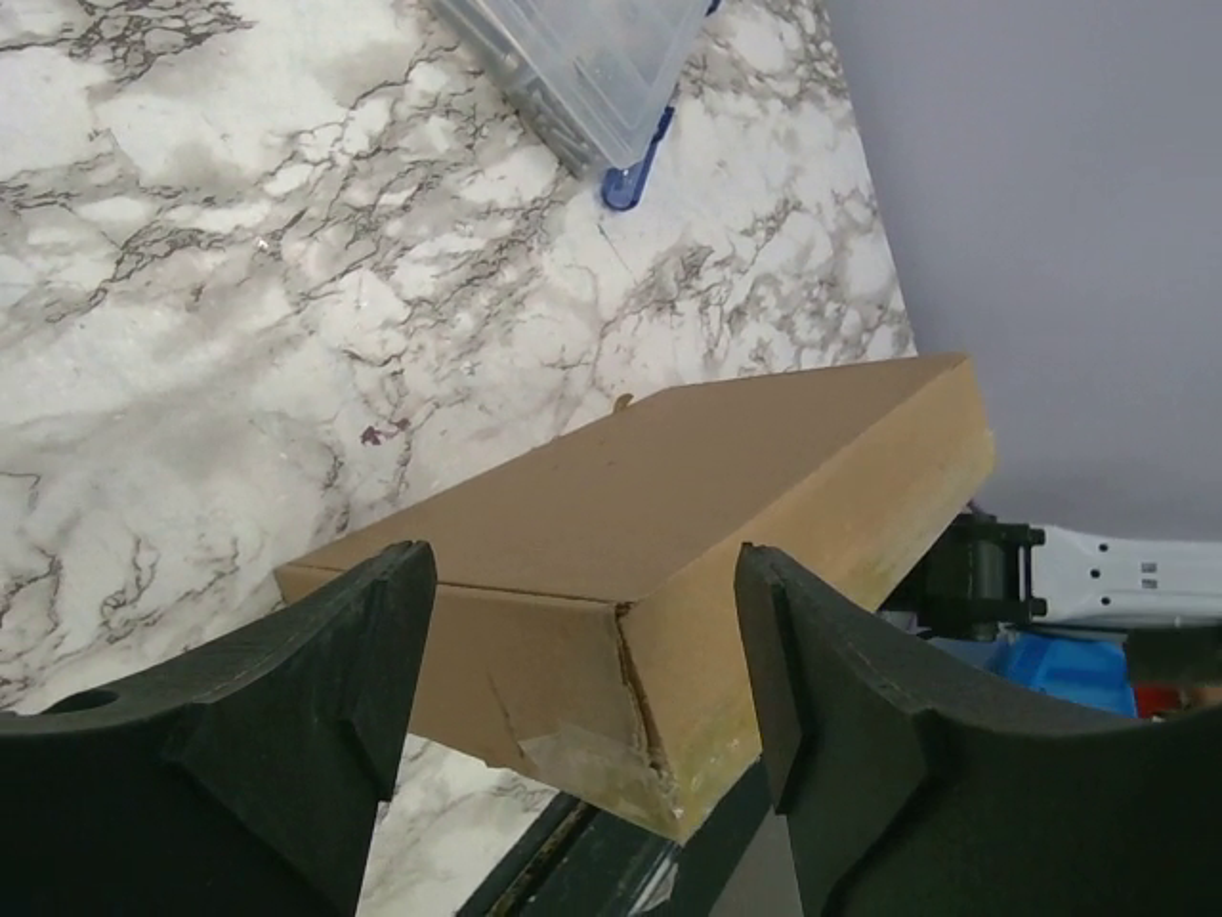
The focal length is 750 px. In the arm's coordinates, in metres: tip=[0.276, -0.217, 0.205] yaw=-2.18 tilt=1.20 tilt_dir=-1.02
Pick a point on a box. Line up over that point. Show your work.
Box: at (587, 669)
Going straight down, the gripper lands at: (234, 570)
Error right in the image ≈ 0.023 m
Error up in the image ≈ -0.024 m
Image right, in the arm's axes = (cos(yaw), sin(yaw)) = (cos(-2.18), sin(-2.18)) = (-0.572, -0.820)
Image up, in the arm's axes = (-sin(yaw), cos(yaw)) = (0.820, -0.572)
Move = error right × image right + error up × image up = 0.023 × (-0.572, -0.820) + (-0.024) × (0.820, -0.572) = (-0.033, -0.005) m
New position = tip + move = (0.276, -0.217) + (-0.033, -0.005) = (0.243, -0.222) m
Length of the move = √((-0.033)² + (-0.005)²) = 0.033 m
Lined up to begin with (within 0.02 m)? 0.033 ≥ 0.02, so no
